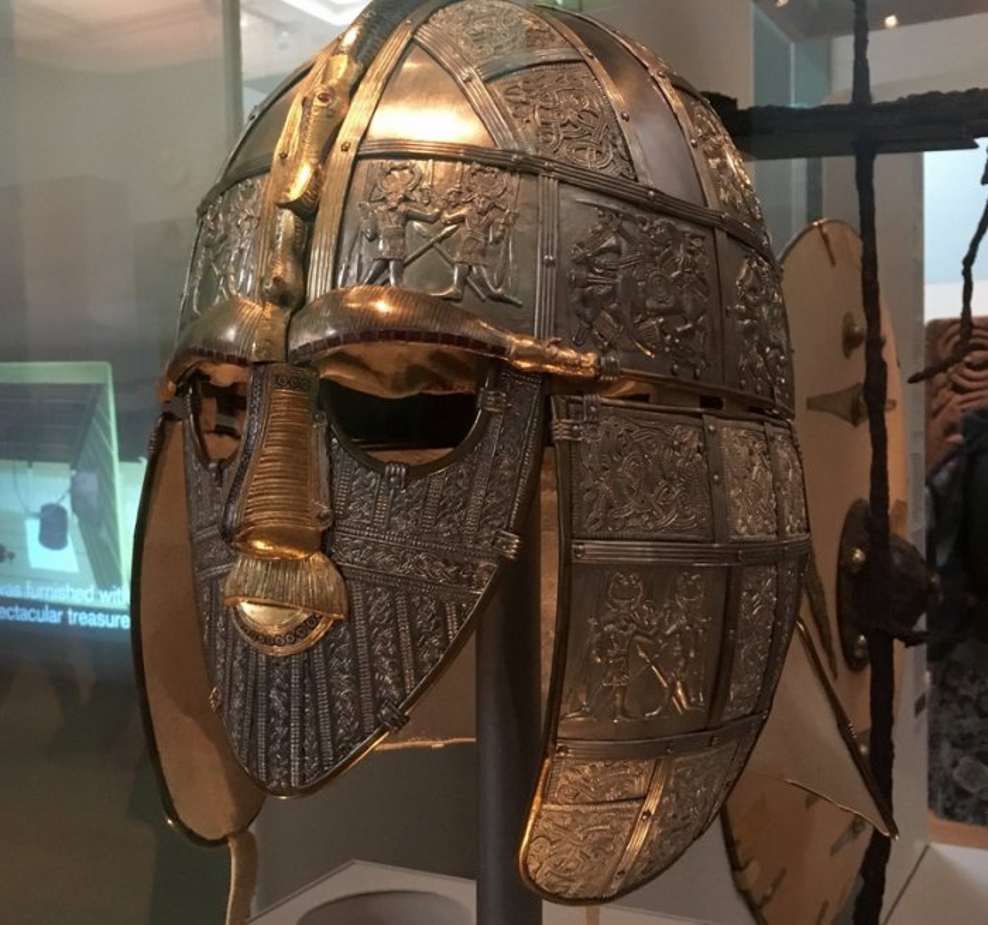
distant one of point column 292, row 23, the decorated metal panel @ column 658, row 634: Point column 292, row 23.
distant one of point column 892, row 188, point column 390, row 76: Point column 892, row 188.
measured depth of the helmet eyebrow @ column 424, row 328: 546 mm.
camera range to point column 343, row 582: 564 mm.
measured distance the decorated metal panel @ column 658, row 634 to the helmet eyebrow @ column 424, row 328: 128 mm.
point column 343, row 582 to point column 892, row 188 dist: 366 mm.
